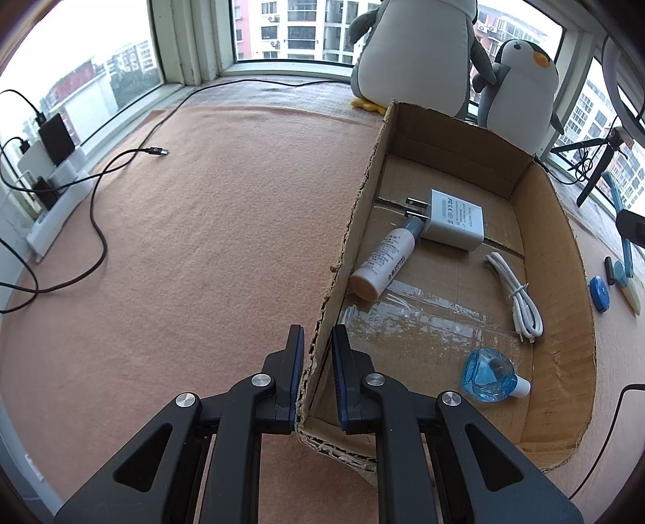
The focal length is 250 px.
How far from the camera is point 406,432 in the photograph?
2.14 inches

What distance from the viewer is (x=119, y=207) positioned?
191mm

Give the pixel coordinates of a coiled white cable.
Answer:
(518,296)

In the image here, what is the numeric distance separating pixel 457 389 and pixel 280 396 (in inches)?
4.37

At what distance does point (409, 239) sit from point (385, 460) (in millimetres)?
133

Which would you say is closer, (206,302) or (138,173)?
(206,302)

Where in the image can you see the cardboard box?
[354, 226]

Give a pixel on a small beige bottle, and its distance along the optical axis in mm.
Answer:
[383, 264], 139 mm

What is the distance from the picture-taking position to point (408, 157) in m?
0.226

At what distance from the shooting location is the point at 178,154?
0.763ft

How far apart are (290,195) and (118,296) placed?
0.164 metres

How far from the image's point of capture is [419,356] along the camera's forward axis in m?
0.131

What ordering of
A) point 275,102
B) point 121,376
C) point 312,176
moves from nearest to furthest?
point 121,376 → point 312,176 → point 275,102

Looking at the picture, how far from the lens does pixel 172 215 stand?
185 millimetres

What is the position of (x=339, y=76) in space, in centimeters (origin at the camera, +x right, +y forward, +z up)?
(3.9, 35.5, 35.1)

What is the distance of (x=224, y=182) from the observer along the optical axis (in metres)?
0.205

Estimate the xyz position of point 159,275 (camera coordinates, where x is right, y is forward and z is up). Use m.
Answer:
(-0.117, 0.156, -0.006)

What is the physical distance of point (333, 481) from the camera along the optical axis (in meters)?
0.099

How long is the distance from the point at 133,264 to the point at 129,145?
240 millimetres

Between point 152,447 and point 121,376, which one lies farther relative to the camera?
point 121,376

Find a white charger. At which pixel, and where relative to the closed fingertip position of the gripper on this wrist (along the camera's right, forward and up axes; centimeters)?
[453, 219], offset (9.8, 2.7, 6.9)

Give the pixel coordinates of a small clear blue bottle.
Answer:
(489, 375)
